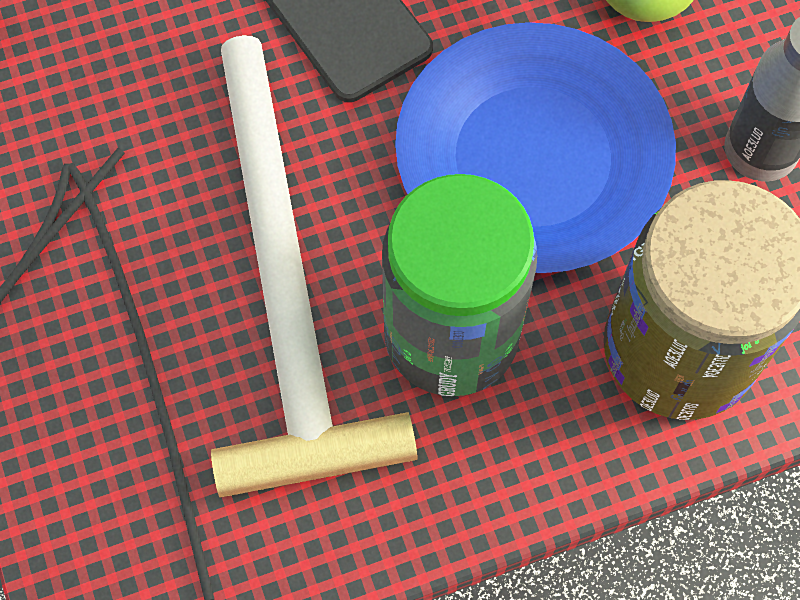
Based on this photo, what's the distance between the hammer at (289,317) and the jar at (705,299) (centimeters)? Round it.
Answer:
24
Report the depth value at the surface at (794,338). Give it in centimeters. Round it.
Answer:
83
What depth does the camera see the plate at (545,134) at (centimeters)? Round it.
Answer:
88
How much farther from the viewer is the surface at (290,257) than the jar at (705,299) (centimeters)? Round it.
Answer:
13
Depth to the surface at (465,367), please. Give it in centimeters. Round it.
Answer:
77
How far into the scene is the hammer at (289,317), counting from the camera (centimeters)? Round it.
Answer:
81
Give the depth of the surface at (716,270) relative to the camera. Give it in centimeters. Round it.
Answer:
70
